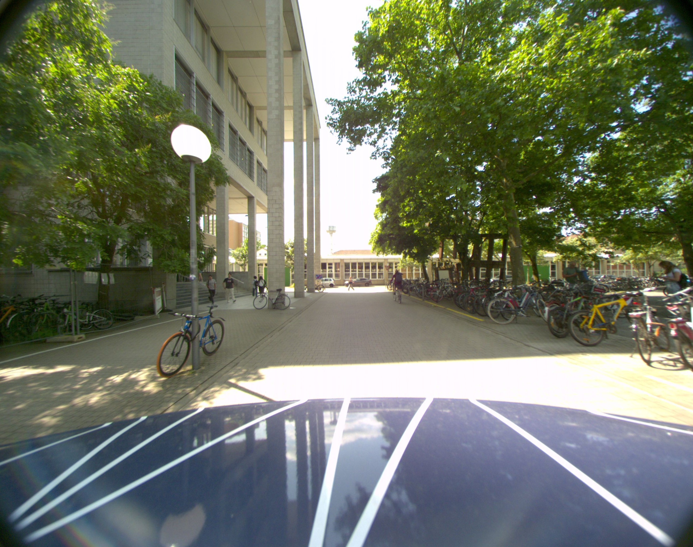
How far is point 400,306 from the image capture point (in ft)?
40.6

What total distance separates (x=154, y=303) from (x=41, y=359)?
453 centimetres

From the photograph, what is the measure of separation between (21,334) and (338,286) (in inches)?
1377

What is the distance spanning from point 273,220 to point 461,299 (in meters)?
9.24

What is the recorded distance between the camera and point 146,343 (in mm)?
6033

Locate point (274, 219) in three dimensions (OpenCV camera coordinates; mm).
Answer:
(-3357, -2609, 11213)

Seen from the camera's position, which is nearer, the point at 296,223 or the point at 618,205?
the point at 618,205

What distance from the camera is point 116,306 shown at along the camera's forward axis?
37.0 feet

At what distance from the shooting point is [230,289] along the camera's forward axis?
47.7 feet

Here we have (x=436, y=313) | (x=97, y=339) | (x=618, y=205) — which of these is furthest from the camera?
(x=618, y=205)

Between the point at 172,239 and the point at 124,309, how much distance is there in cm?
660

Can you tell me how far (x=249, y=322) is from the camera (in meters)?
8.67

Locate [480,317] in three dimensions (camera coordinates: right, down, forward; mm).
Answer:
(4780, 1488, 8753)

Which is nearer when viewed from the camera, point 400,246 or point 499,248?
point 400,246

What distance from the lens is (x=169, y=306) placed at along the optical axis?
11529 mm

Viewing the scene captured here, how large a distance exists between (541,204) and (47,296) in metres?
26.3

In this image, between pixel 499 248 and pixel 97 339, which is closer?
pixel 97 339

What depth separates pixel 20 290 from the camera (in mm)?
11315

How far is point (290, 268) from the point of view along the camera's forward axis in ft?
131

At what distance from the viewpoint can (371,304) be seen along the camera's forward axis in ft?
44.8

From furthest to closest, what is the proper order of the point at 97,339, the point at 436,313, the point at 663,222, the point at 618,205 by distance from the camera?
the point at 663,222, the point at 618,205, the point at 436,313, the point at 97,339

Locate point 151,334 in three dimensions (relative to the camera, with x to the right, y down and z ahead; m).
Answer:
(-5.68, 1.69, 7.06)

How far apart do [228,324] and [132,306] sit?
6.75 m
